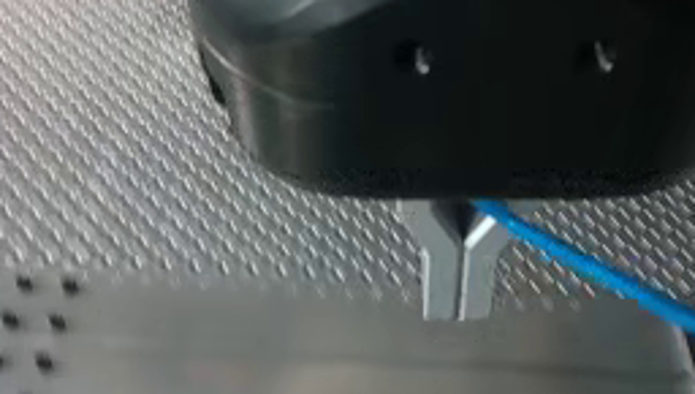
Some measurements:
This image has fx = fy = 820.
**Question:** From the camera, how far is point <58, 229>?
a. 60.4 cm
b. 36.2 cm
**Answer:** a

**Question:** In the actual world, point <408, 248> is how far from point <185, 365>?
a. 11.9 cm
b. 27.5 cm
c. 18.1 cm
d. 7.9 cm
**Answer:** c

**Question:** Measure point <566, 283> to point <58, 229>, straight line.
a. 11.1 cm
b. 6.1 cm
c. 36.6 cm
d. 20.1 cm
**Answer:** c

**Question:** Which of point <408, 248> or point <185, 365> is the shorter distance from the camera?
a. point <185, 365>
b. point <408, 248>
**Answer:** a

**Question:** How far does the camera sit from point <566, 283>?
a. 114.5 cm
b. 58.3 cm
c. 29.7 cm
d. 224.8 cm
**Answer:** b

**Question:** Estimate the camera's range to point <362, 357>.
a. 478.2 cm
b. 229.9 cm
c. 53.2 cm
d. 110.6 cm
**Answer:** c

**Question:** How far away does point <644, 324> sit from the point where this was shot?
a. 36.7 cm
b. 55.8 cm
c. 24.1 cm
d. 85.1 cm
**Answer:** b

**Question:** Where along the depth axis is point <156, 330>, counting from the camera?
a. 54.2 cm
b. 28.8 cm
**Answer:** a

